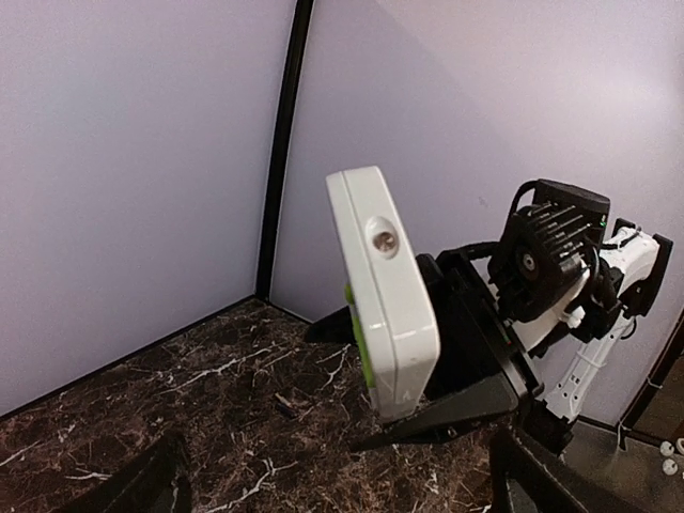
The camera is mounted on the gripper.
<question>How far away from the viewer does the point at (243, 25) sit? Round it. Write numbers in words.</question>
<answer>twenty-six inches</answer>
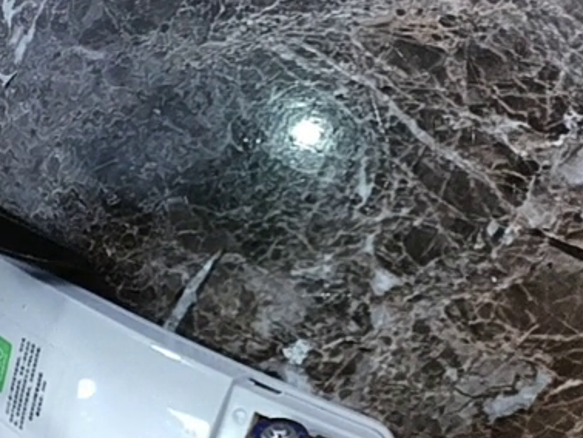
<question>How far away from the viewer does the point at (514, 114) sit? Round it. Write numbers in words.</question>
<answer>four inches</answer>
